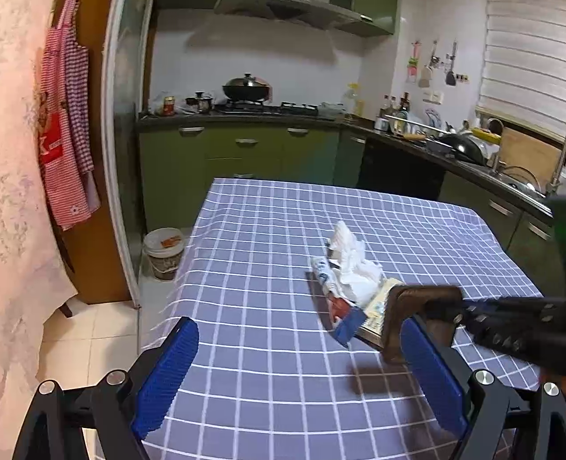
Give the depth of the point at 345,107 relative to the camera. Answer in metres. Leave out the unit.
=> 2.19
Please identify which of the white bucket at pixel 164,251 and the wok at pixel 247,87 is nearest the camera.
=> white bucket
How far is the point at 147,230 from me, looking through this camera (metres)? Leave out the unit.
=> 1.59
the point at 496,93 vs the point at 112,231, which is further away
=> point at 496,93
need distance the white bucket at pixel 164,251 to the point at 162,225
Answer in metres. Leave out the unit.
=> 0.35
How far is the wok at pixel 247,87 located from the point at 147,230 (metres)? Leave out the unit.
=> 1.09
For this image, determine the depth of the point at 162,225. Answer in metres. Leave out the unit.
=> 1.60
